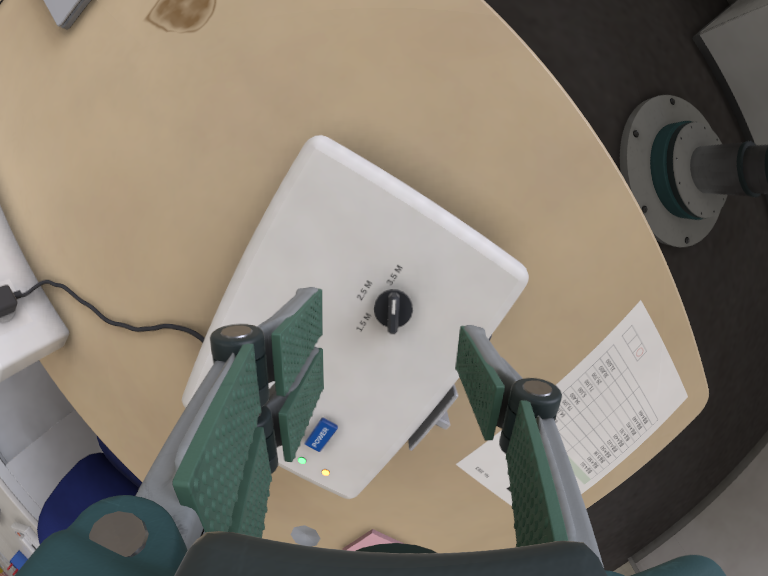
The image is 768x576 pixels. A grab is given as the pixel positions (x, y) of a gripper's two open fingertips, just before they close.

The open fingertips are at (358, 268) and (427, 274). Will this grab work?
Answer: No

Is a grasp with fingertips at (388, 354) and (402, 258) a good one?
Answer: Yes

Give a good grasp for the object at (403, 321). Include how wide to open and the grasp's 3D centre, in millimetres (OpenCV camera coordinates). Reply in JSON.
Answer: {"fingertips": [[359, 309], [427, 308]], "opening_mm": 48, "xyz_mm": [7, 15, 255]}

